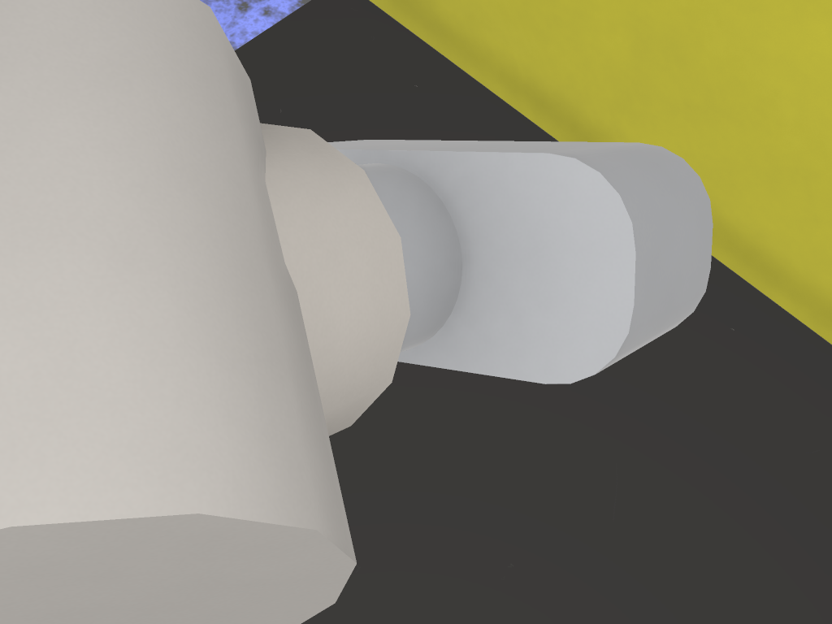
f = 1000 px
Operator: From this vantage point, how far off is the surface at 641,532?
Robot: 73.2 centimetres
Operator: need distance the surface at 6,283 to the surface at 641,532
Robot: 65.9 centimetres
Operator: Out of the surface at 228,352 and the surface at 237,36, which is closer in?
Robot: The surface at 228,352
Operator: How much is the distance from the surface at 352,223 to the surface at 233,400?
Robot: 7.3 centimetres
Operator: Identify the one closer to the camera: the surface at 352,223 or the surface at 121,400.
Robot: The surface at 121,400
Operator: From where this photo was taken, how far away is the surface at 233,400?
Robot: 14.4 centimetres
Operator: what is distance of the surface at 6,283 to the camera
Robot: 13.3 centimetres
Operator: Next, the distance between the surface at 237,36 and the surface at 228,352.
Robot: 182.5 centimetres
